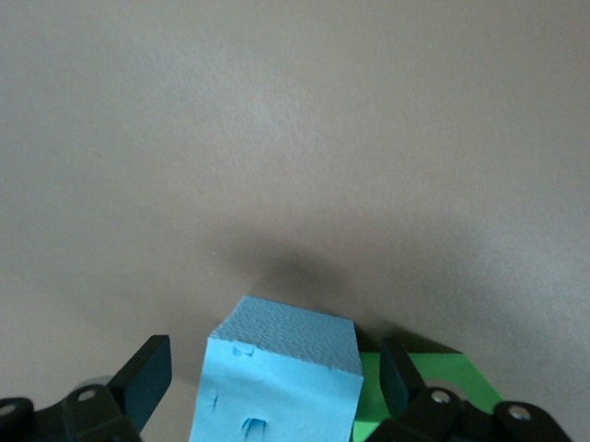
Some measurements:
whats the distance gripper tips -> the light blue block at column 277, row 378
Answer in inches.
1.4 in.

